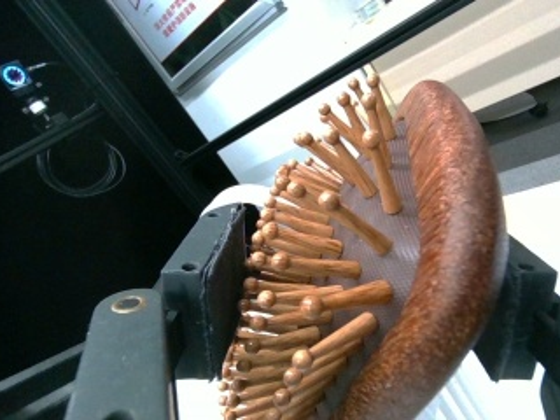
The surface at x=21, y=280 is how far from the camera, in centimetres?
120.0 cm.

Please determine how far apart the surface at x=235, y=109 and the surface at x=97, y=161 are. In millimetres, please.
542 mm.

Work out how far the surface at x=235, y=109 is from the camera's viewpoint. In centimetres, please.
152.2 cm.

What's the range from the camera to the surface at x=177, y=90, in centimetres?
158.4 cm.

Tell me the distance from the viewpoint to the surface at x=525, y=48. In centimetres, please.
101.7 cm.

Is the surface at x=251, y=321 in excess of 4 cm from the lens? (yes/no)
Yes.

